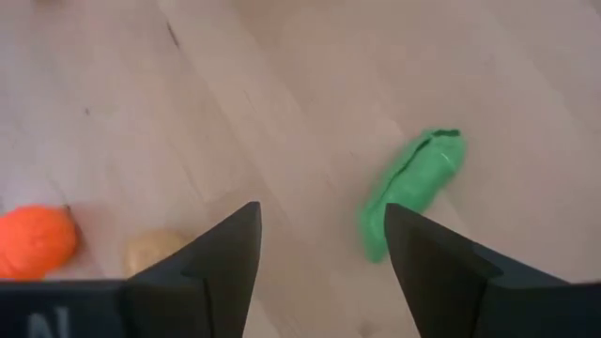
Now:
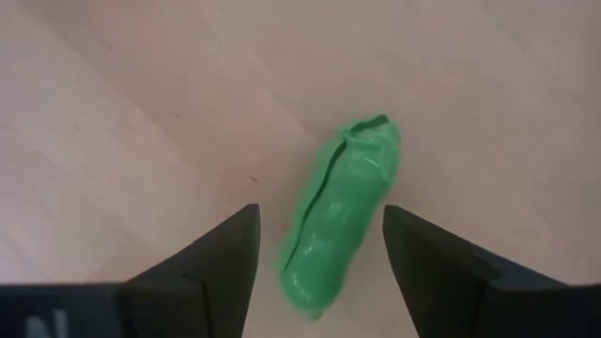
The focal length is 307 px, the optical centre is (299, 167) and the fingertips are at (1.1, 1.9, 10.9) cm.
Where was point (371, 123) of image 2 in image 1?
[447, 133]
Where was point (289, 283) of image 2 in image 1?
[368, 222]
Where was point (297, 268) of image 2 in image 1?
[376, 213]
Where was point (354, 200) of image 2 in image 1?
[427, 178]
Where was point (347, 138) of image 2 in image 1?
[431, 137]
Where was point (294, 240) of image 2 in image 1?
[379, 196]
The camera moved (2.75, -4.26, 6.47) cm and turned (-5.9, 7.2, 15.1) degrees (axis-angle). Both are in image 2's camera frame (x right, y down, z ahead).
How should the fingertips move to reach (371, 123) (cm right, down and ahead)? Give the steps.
In image 1: (447, 133)
Lens distortion: small
Corrected for the turn = (447, 133) rotated by (5.9, -7.2, -15.1) degrees = (388, 72)
Shift in y = 72 − 123 = -51 px
Pixels from centre = 72 − 167 = -95 px
Depth = (focal length × move down − pixels from centre × move ahead) / shift = (307 × (-4.26) − (-95) × 6.47) / (-51) = (-1307.82 − (-614.65)) / (-51) = -693.17 / (-51) = 13.6 cm
Right of the camera = (x − centre x) × depth / focal length = (371 − 299) × 13.6 / 307 = 3.2 cm
Down from the camera = (y − centre y) × depth / focal length = (123 − 167) × 13.6 / 307 = -1.9 cm
Offset = (right, down, depth) − fingertips = (3.2, -1.9, 13.6) − (1.1, 1.9, 10.9) = (2.1, -3.8, 2.7) cm
Between the fingers? no
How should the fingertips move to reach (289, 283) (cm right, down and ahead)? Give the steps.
In image 1: (368, 222)
Lens distortion: small
Corrected for the turn = (368, 222) rotated by (5.9, -7.2, -15.1) degrees = (336, 175)
Shift in y = 175 − 283 = -108 px
Pixels from centre = 175 − 167 = 8 px
Depth = (focal length × move down − pixels from centre × move ahead) / shift = (307 × (-4.26) − 8 × 6.47) / (-108) = (-1307.82 − 51.76) / (-108) = -1359.58 / (-108) = 12.6 cm
Right of the camera = (x − centre x) × depth / focal length = (289 − 299) × 12.6 / 307 = -0.4 cm
Down from the camera = (y − centre y) × depth / focal length = (283 − 167) × 12.6 / 307 = 4.8 cm
Offset = (right, down, depth) − fingertips = (-0.4, 4.8, 12.6) − (1.1, 1.9, 10.9) = (-1.5, 2.9, 1.7) cm
Between the fingers? no
